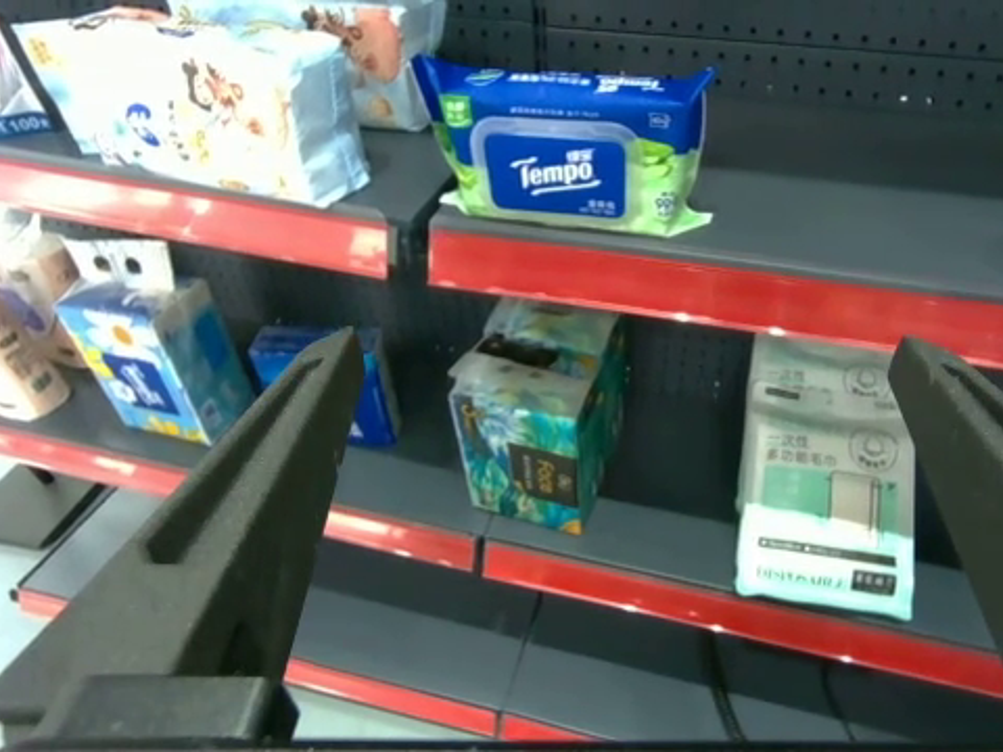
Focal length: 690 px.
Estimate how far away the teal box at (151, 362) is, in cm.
76.6
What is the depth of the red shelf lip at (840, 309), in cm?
44.4
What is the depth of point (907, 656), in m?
0.683
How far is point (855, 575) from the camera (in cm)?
68.0
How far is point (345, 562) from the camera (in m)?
1.064
